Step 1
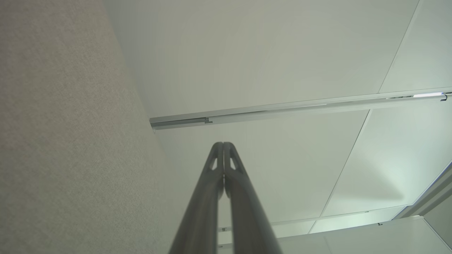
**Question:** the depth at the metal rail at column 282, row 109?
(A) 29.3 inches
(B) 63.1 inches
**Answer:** A

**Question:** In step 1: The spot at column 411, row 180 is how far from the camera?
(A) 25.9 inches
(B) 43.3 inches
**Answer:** B

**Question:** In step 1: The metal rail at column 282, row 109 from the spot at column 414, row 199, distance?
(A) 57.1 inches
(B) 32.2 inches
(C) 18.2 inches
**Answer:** A

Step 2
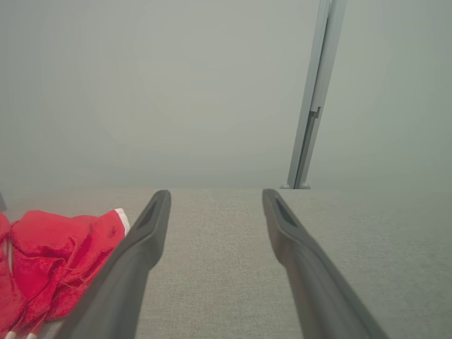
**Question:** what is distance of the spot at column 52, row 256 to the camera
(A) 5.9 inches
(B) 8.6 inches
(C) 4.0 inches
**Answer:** B

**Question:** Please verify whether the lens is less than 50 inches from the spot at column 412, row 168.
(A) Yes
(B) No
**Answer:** A

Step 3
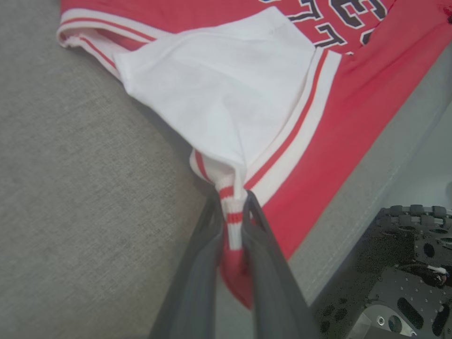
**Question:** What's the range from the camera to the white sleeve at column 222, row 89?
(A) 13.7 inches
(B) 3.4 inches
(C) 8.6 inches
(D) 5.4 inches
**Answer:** D

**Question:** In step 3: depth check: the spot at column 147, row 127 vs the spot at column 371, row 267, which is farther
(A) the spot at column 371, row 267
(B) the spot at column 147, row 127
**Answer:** A

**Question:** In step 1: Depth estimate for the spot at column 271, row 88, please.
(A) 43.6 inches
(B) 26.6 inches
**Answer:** B

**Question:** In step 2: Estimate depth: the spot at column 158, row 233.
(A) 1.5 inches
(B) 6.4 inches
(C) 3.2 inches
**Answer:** C

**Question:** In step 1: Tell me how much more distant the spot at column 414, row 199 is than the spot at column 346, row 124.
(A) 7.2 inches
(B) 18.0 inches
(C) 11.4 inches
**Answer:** B

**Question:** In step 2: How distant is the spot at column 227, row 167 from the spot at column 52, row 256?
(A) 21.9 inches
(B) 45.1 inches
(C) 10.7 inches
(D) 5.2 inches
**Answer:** A

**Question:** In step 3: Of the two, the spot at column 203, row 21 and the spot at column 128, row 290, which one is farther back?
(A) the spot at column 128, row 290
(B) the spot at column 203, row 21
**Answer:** B

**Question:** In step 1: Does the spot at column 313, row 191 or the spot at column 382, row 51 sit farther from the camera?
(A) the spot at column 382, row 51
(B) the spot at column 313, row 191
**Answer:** B

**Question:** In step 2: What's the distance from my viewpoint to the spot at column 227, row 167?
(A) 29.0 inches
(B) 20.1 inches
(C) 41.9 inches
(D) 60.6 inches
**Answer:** A

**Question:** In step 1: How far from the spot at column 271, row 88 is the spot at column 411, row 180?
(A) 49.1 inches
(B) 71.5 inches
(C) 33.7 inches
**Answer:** A

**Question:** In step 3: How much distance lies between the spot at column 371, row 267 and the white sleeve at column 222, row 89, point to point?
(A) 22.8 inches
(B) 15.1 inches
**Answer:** B

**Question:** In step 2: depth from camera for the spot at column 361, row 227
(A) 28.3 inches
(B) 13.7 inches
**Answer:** B

